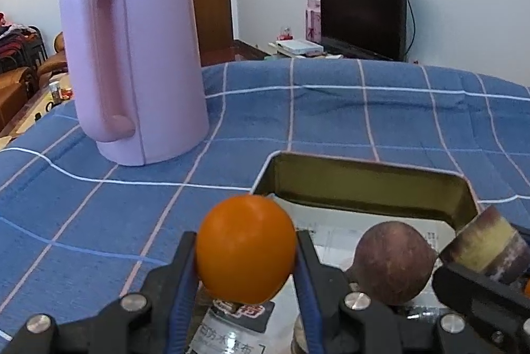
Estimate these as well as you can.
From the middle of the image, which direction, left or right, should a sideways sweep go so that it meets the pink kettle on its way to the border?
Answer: left
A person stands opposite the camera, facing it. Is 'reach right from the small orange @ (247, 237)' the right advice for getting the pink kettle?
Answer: yes
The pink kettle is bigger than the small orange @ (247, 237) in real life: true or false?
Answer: true
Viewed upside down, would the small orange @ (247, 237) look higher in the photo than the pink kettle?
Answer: yes
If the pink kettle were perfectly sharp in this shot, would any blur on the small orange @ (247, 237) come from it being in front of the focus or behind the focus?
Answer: in front of the focus
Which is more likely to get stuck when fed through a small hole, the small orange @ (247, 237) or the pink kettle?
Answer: the pink kettle
